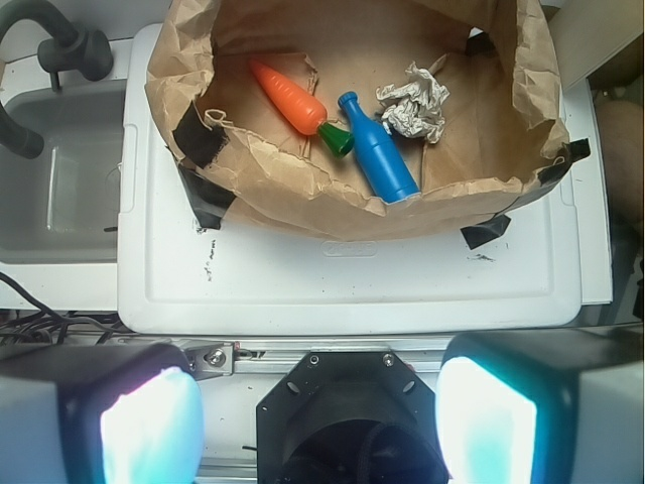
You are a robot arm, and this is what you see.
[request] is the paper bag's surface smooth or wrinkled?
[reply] wrinkled
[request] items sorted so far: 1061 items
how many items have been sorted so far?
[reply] 1061 items have been sorted so far.
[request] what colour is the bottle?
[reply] the bottle is blue.
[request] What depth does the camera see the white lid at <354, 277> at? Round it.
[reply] 28 cm
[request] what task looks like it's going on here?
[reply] it looks like the gripper is putting things into a paper bag or taking them out.
